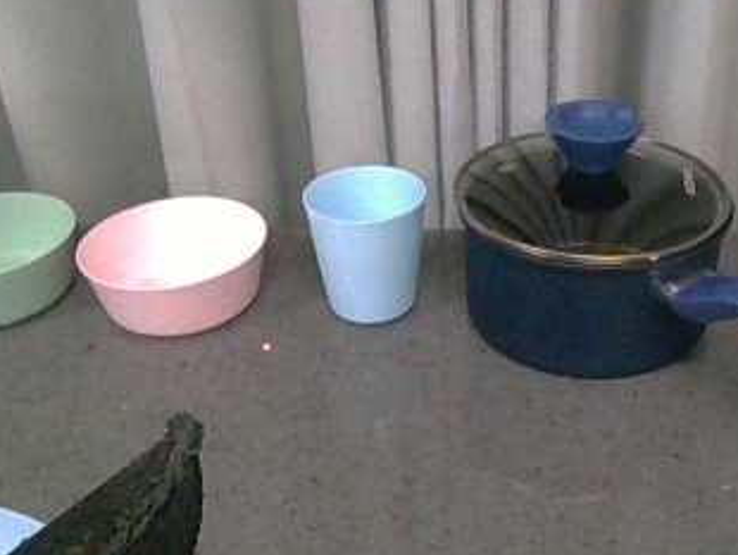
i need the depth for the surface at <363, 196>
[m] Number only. 0.665
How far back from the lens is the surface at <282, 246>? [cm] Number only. 73.8
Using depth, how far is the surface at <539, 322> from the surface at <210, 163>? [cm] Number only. 29.1
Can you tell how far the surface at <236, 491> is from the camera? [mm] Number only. 503
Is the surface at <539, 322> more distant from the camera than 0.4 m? yes
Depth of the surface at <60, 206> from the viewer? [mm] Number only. 702
